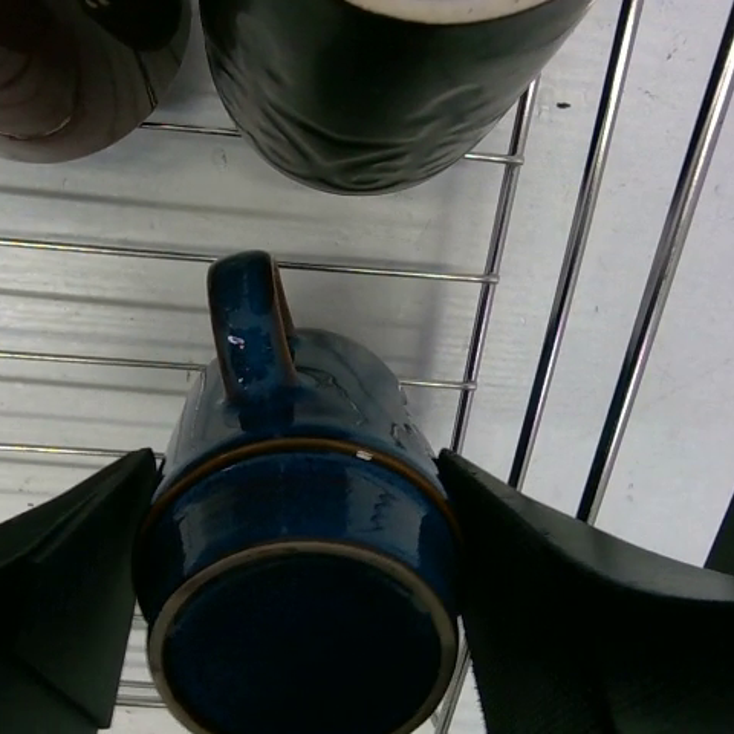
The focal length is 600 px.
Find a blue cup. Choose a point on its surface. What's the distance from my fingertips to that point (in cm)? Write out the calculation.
Where the fingertips would meet: at (290, 448), depth ≈ 14.9 cm
Blue cup: at (295, 561), depth ≈ 8.8 cm
Forward = object depth - fingertip depth = 8.8 - 14.9 = -6.1 cm
Right of the fingertips ≈ 0.1 cm
Down from the fingertips ≈ 0.9 cm
Distance = sqrt(forward^2 + right^2 + down^2) = sqrt((-6.1)^2 + 0.1^2 + 0.9^2) = 6.2 cm
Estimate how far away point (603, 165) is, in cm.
16.7
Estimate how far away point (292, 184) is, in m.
0.168
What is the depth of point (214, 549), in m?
0.090
